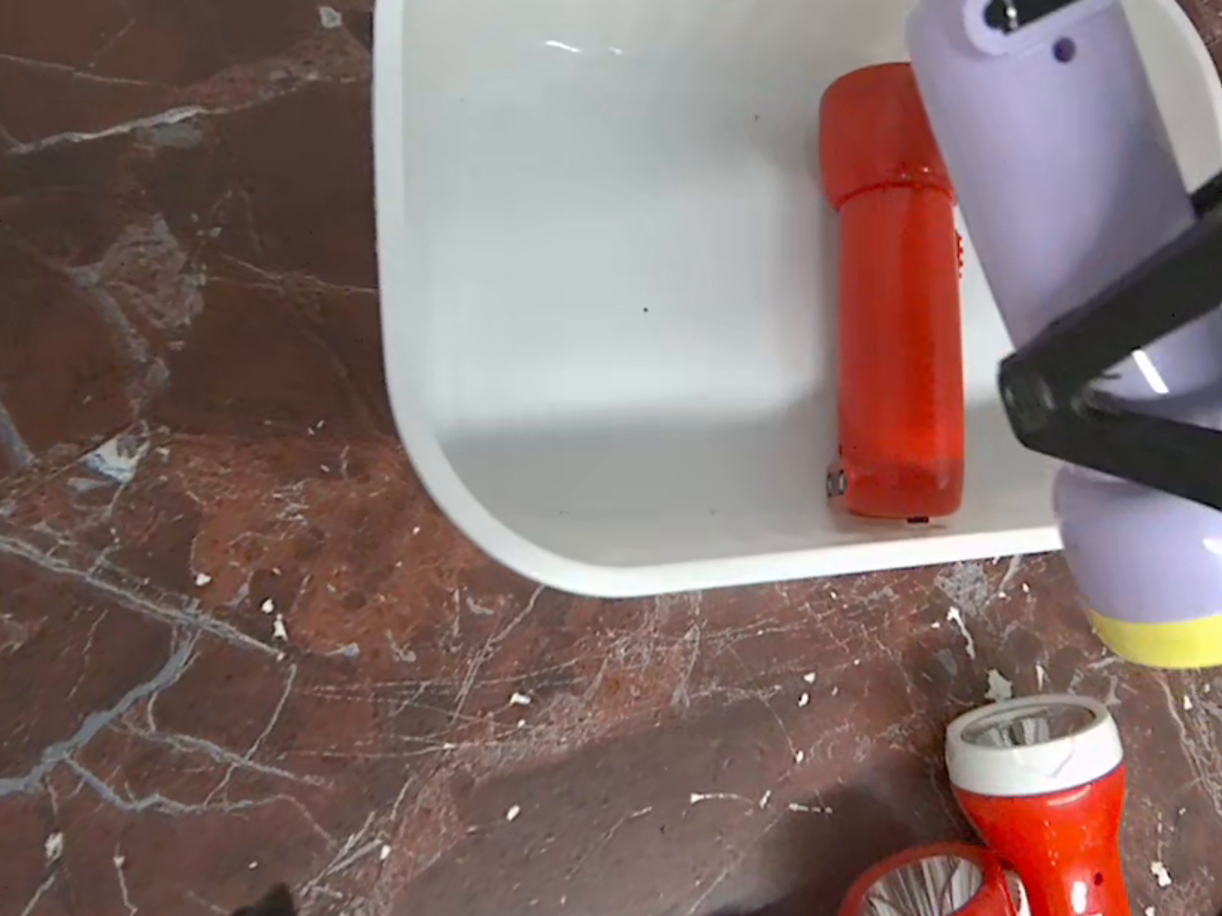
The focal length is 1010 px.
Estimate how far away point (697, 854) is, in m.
0.270
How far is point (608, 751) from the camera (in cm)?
26.6
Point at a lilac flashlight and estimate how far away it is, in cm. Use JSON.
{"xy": [1060, 164], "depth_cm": 16.6}
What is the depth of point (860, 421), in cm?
28.2
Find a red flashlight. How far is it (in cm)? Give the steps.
Location: (895, 305)
Opposite edges: (837, 295), (958, 290)
Apparent size = √((958 - 837)² + (295 - 290)²) = 121 px
Physical size ≈ 3.4 cm
Distance = focal length × physical size / apparent size = 1010 × 3.4 / 121 = 28.4 cm
